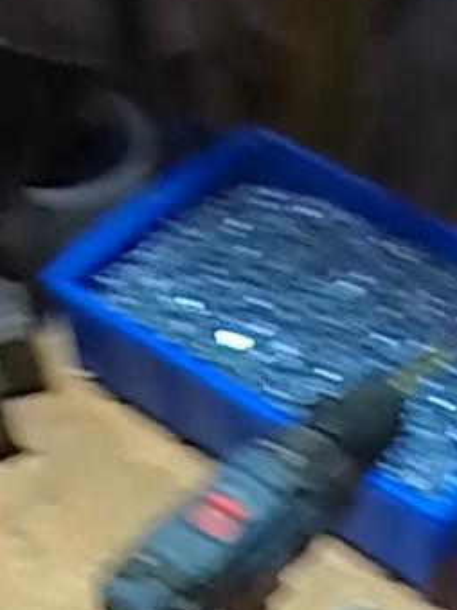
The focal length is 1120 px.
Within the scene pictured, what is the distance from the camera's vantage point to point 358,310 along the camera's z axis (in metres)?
0.710

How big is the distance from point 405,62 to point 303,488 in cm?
64.3

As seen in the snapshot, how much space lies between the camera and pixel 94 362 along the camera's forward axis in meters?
0.739

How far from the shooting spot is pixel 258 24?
1.017m

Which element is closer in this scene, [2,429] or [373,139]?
[2,429]

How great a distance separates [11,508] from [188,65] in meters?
0.512

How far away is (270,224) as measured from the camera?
2.492 feet

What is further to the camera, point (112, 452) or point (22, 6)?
point (22, 6)

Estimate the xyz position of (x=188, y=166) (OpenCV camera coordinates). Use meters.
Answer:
(-0.025, -0.088, 0.760)

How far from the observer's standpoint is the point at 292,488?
1.395 ft

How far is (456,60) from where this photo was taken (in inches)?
37.95

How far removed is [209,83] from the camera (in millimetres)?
1057

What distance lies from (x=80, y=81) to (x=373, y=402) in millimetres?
453

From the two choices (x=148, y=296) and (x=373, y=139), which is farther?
(x=373, y=139)

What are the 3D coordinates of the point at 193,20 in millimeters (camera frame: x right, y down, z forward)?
(-40, -352, 1494)

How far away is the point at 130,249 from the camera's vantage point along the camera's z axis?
74.0 centimetres

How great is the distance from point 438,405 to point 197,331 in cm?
15.4

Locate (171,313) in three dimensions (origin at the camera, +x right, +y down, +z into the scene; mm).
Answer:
(-35, 6, 710)

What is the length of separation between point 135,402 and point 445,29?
42.2 cm

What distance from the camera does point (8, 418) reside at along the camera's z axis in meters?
0.727

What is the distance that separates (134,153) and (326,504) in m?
0.403
